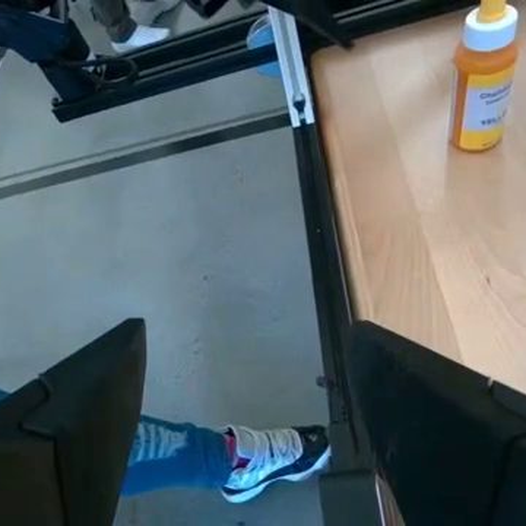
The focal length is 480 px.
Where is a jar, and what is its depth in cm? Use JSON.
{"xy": [487, 73], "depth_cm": 29.3}
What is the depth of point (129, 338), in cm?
9.3
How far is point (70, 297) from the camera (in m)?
1.577
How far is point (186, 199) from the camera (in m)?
1.642
